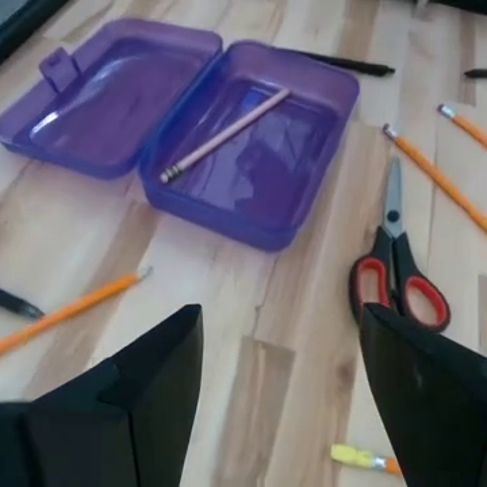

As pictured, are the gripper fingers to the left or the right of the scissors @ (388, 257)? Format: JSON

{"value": "left"}

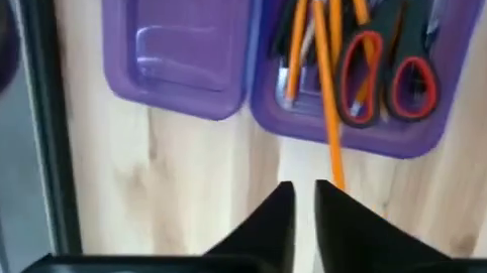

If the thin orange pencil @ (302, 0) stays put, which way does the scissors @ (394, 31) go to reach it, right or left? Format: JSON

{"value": "left"}

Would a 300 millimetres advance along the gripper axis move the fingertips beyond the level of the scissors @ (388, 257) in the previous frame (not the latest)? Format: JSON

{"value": true}

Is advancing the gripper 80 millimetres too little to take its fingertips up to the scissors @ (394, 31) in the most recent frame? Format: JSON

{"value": true}

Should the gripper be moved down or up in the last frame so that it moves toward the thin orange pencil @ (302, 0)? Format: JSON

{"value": "up"}

